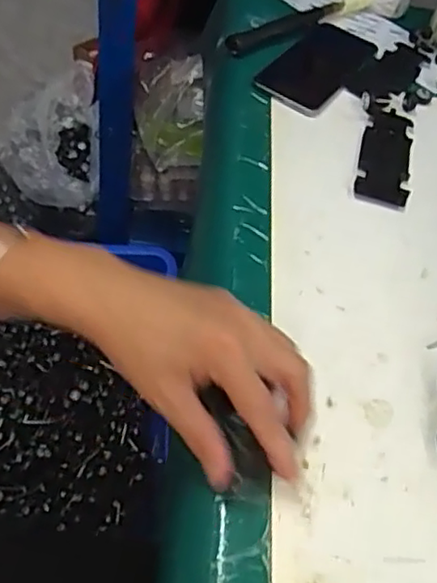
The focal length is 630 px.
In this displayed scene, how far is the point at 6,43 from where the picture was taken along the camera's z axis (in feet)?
5.89

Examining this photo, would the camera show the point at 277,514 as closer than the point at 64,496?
Yes

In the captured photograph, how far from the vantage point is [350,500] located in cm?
38.5

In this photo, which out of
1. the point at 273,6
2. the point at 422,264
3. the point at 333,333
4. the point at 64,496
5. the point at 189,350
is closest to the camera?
the point at 189,350

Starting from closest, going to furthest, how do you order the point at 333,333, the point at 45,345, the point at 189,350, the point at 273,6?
the point at 189,350
the point at 333,333
the point at 273,6
the point at 45,345

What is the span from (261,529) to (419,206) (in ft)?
1.01

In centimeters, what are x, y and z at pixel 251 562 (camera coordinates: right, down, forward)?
(1.9, 14.5, 35.9)

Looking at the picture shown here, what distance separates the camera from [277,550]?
365 mm

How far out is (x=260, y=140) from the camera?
570mm

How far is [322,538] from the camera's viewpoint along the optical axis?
0.37 metres

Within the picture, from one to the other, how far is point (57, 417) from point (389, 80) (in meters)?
0.70

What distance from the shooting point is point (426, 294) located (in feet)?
1.59

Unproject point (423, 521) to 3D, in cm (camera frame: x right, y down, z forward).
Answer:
(12.2, 13.5, 38.5)

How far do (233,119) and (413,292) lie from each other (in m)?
0.24

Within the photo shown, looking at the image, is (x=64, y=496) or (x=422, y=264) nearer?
(x=422, y=264)

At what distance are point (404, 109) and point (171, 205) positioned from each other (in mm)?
571

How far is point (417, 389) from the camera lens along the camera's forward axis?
0.43m

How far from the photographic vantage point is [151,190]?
106.3 centimetres

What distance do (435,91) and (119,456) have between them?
2.424ft

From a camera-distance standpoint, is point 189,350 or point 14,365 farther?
point 14,365

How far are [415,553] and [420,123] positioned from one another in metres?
0.41

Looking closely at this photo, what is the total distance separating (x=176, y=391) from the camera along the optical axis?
0.35 m

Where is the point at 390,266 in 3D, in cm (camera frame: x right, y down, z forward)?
(13.6, -2.0, 49.2)
